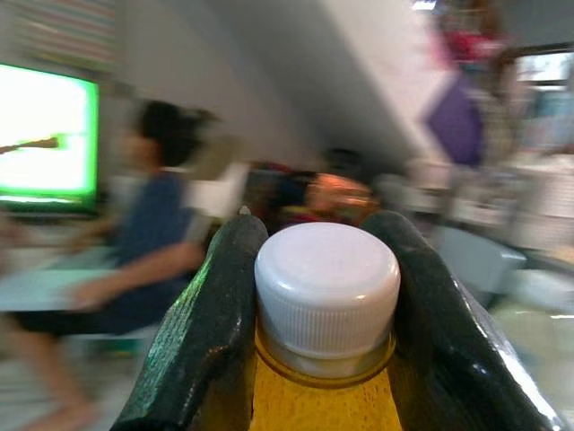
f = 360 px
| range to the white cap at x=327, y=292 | 61 mm |
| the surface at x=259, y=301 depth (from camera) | 67 mm |
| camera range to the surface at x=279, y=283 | 63 mm |
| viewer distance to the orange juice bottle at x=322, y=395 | 67 mm |
